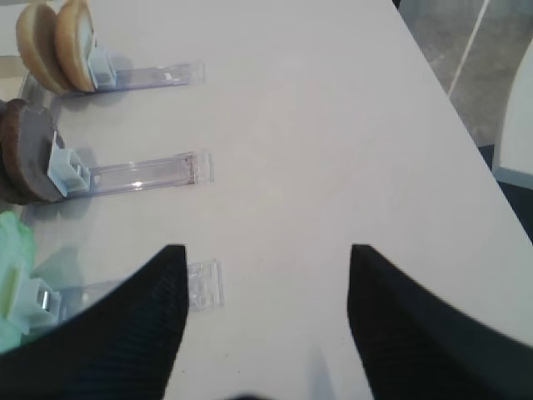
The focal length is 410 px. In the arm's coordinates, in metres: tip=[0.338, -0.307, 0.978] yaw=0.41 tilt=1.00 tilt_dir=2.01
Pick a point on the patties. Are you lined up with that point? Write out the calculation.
Patties: pixel (25, 159)
Where the gripper would land, going straight down: (279, 392)
Gap right in the picture ≈ -0.198 m
Gap up in the picture ≈ 0.157 m
Picture right, in the arm's axes = (cos(yaw), sin(yaw)) = (cos(0.41), sin(0.41)) = (0.917, 0.399)
Picture up, in the arm's axes = (-sin(yaw), cos(yaw)) = (-0.399, 0.917)
Move = gap right · picture right + gap up · picture up = -0.198 · (0.917, 0.399) + 0.157 · (-0.399, 0.917) = (-0.244, 0.065) m
Target = tip + move = (0.338, -0.307) + (-0.244, 0.065) = (0.094, -0.242) m
Length of the move = √((-0.244)² + 0.065²) = 0.253 m
Lined up (within 0.02 m)? 0.253 ≥ 0.02, so no
